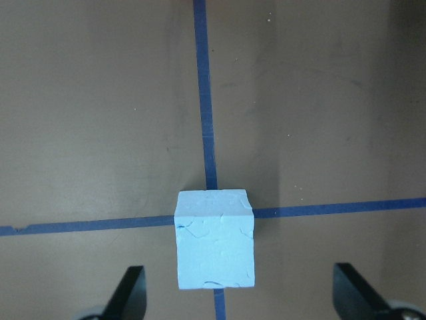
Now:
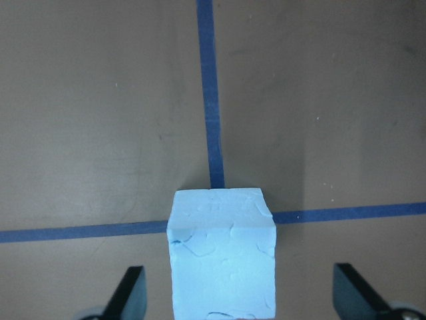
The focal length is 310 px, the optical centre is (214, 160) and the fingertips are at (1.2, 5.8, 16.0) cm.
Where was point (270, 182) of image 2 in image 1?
[253, 184]
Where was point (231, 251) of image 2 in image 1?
[221, 234]
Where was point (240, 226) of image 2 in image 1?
[228, 215]
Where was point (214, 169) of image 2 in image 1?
[209, 174]
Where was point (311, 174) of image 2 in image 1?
[285, 178]
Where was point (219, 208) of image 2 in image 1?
[213, 203]
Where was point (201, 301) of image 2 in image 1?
[199, 273]
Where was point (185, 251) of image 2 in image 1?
[187, 233]
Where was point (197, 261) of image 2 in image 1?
[196, 241]
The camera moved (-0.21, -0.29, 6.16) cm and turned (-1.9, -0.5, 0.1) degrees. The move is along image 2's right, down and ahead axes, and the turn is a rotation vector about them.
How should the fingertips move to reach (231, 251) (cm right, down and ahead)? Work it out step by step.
In image 1: (221, 234)
Lens distortion: small
Without the rotation = (221, 234) rotated by (1.9, 0.5, -0.1) degrees = (224, 223)
Shift in y = 223 - 251 = -28 px
Pixels from centre = 223 - 160 = 63 px
Depth = (focal length · move down - pixels from centre · move ahead) / shift = (310 · (-0.29) - 63 · 6.16) / (-28) = (-89.9 - 388.08) / (-28) = -477.98 / (-28) = 17.1 cm
Right of the camera = (x - centre x) · depth / focal length = (231 - 214) · 17.1 / 310 = 0.9 cm
Down from the camera = (y - centre y) · depth / focal length = (251 - 160) · 17.1 / 310 = 5.0 cm
Offset = (right, down, depth) - fingertips = (0.9, 5.0, 17.1) - (1.2, 5.8, 16.0) = (-0.3, -0.8, 1.1) cm
Would the fingertips close on that exact spot? maybe
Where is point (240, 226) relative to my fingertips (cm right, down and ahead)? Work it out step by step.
In image 1: (228, 215)
Lens distortion: small
Without the rotation = (228, 215) rotated by (1.9, 0.5, -0.1) degrees = (231, 204)
Shift in y = 204 - 226 = -22 px
Pixels from centre = 204 - 160 = 44 px
Depth = (focal length · move down - pixels from centre · move ahead) / shift = (310 · (-0.29) - 44 · 6.16) / (-22) = (-89.9 - 271.04) / (-22) = -360.94 / (-22) = 16.4 cm
Right of the camera = (x - centre x) · depth / focal length = (240 - 214) · 16.4 / 310 = 1.4 cm
Down from the camera = (y - centre y) · depth / focal length = (226 - 160) · 16.4 / 310 = 3.5 cm
Offset = (right, down, depth) - fingertips = (1.4, 3.5, 16.4) - (1.2, 5.8, 16.0) = (0.2, -2.3, 0.4) cm
Would the fingertips close on that exact spot? no
